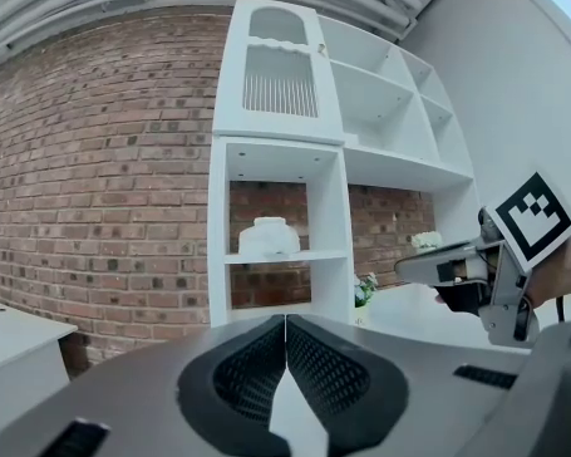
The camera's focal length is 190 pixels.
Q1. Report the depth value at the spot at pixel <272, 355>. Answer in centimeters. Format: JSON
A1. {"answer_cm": 9.2}

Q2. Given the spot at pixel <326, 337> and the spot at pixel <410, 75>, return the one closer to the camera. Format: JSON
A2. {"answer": "spot at pixel <326, 337>"}

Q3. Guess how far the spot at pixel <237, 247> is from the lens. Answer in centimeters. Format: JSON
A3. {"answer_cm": 63.7}

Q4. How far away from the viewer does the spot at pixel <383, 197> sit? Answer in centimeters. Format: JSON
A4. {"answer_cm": 82.6}

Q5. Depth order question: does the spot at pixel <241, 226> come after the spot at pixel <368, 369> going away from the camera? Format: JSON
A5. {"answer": true}

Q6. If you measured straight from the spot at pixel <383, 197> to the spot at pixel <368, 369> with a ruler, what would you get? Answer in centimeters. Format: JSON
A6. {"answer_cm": 90.5}

